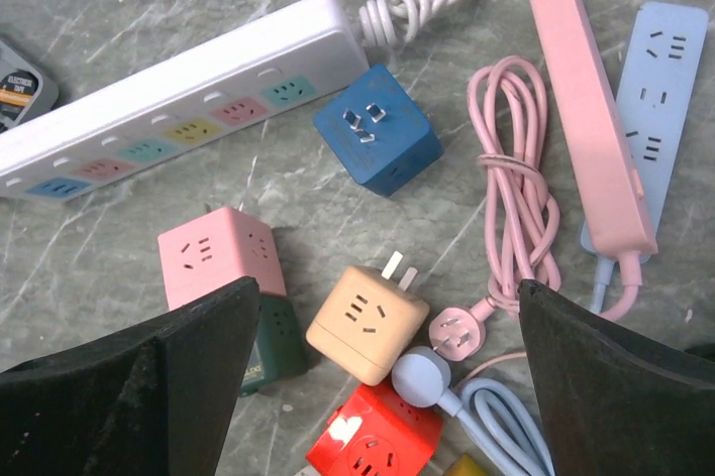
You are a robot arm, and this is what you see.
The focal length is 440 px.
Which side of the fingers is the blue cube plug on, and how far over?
1.4 cm left
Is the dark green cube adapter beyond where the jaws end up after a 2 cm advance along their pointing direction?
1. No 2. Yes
2. Yes
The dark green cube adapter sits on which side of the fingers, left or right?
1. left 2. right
1. left
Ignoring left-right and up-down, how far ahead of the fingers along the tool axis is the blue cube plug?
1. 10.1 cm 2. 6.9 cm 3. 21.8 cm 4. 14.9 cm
4. 14.9 cm
